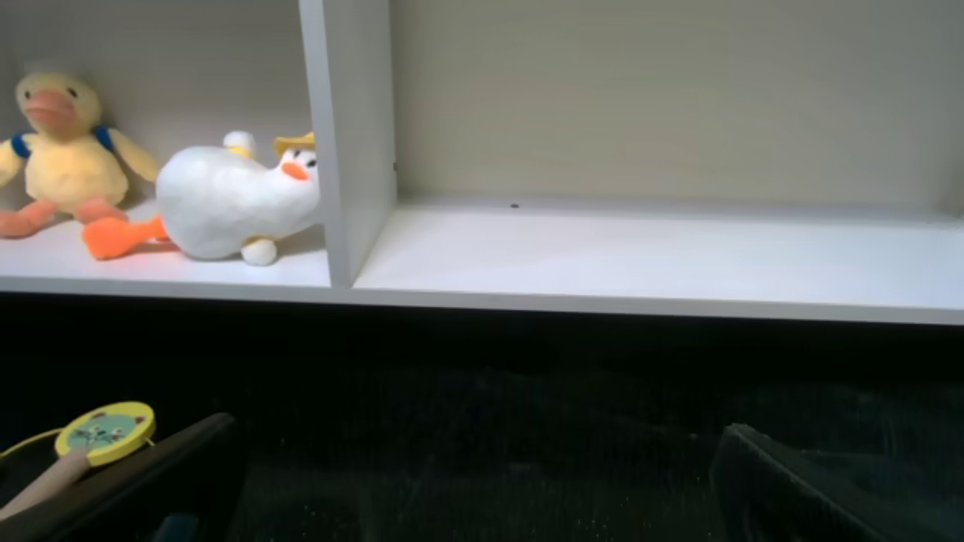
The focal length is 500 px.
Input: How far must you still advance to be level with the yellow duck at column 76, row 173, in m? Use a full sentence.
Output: Only counting the approach direction, the yellow duck at column 76, row 173 is forward of the fingertip plane by 0.29 metres.
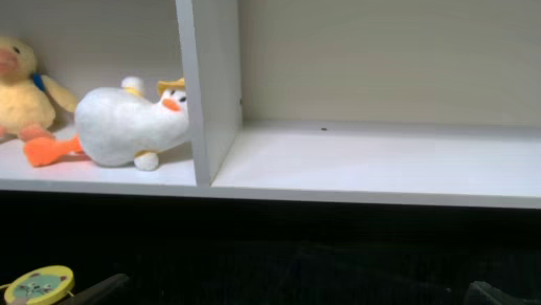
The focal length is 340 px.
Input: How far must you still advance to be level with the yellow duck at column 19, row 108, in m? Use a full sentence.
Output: Only counting the approach direction, the yellow duck at column 19, row 108 is forward of the fingertip plane by 0.29 metres.
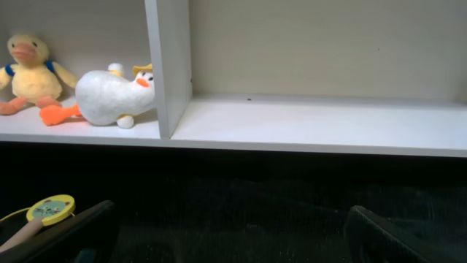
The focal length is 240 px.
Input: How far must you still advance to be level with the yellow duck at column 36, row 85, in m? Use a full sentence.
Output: Only counting the approach direction, the yellow duck at column 36, row 85 is forward of the fingertip plane by 0.29 metres.
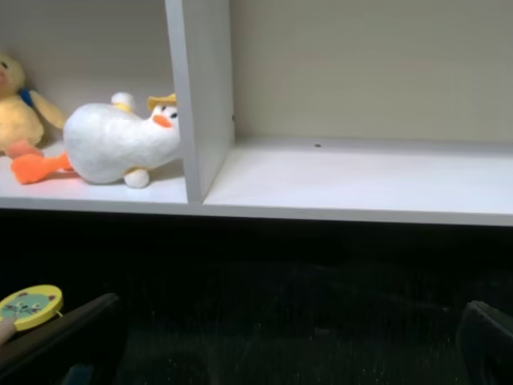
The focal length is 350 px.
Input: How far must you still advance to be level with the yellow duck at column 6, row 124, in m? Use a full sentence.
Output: Only counting the approach direction, the yellow duck at column 6, row 124 is forward of the fingertip plane by 0.29 metres.
